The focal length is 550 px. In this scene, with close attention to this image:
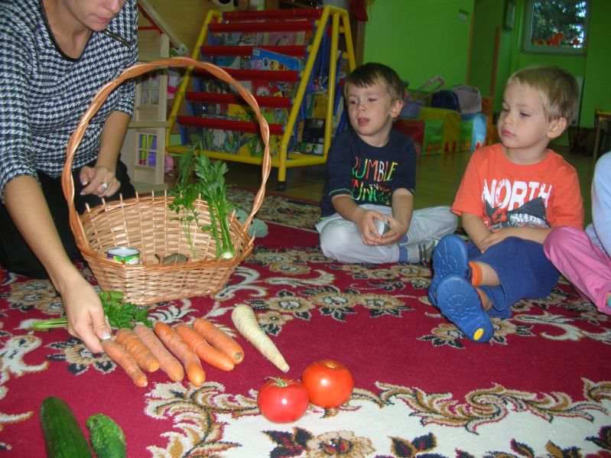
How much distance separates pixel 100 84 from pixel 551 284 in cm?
115

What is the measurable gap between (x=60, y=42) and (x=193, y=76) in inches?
81.2

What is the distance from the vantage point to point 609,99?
706 cm

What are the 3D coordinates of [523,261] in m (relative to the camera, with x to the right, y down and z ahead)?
(0.47, 0.07, 1.17)

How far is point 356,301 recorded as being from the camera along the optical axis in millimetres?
1214

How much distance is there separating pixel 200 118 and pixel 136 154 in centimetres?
50

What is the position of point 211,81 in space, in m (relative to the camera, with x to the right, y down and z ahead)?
(-0.53, -0.83, 3.08)

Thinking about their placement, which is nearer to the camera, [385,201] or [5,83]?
[5,83]

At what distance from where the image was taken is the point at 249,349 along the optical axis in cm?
96

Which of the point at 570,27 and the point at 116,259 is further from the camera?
the point at 570,27

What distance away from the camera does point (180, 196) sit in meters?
1.23

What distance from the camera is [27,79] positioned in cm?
109

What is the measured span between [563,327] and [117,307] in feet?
2.89

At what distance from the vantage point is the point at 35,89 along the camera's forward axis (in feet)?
3.77

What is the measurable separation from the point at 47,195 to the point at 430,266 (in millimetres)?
1017

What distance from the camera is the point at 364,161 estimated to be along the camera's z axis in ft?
5.29

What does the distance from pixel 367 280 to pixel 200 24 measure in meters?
2.48

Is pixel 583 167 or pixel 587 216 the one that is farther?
pixel 583 167

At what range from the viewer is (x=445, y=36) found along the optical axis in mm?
6077

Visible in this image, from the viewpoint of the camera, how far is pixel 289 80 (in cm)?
273

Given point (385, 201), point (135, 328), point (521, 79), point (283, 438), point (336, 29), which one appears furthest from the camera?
point (336, 29)

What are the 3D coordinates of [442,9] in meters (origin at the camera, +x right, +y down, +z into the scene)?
(1.47, -2.35, 5.84)

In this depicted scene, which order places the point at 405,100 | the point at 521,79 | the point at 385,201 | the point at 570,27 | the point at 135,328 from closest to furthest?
1. the point at 135,328
2. the point at 521,79
3. the point at 385,201
4. the point at 405,100
5. the point at 570,27
